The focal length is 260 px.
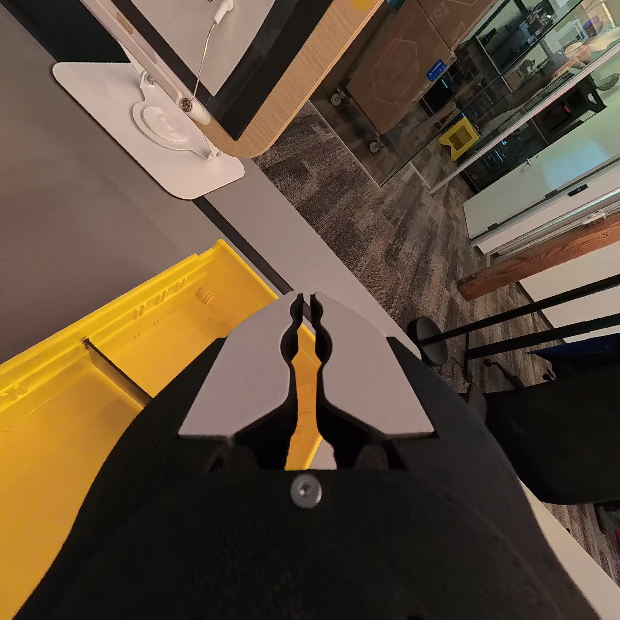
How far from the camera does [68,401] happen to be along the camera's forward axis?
0.765 ft

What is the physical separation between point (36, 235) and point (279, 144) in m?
1.912

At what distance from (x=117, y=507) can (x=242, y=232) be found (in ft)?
1.351

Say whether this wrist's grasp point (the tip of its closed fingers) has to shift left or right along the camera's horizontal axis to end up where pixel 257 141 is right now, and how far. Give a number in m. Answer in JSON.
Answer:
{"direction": "left", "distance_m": 0.055}

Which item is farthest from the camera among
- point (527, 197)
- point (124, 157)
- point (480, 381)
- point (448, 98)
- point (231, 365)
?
point (448, 98)

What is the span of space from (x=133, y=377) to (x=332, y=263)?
381 millimetres

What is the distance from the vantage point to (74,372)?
8.85 inches

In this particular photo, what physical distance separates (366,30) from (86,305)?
3213mm

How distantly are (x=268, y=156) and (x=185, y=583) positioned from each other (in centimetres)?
199.0

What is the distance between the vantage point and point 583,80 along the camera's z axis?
3304 mm

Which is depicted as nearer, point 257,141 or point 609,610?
point 257,141

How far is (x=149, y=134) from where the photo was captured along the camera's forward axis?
14.82 inches

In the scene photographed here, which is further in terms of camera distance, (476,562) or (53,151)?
(53,151)

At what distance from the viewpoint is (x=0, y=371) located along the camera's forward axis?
15.0 cm

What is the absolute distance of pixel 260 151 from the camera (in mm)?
284

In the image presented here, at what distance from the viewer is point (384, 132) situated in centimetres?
255.2

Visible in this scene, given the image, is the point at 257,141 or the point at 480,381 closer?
the point at 257,141

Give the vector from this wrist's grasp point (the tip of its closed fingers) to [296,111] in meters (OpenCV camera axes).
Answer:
(-0.012, -0.194, 0.117)

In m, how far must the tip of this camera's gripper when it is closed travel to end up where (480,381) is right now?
2.637

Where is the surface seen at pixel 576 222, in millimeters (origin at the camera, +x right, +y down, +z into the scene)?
(3380, -1115, 3295)

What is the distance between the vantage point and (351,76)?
2596mm

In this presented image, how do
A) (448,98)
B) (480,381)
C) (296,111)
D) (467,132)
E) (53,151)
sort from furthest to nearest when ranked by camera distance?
(467,132)
(448,98)
(480,381)
(53,151)
(296,111)

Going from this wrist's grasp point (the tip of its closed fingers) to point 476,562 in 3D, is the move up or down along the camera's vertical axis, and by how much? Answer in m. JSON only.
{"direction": "down", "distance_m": 0.047}

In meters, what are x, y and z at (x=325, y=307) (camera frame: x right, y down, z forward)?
(0.007, -0.001, 0.113)

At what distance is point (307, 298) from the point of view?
17.83 inches

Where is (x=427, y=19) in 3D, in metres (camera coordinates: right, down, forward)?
(0.887, -2.189, 1.961)

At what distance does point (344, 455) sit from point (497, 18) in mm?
5987
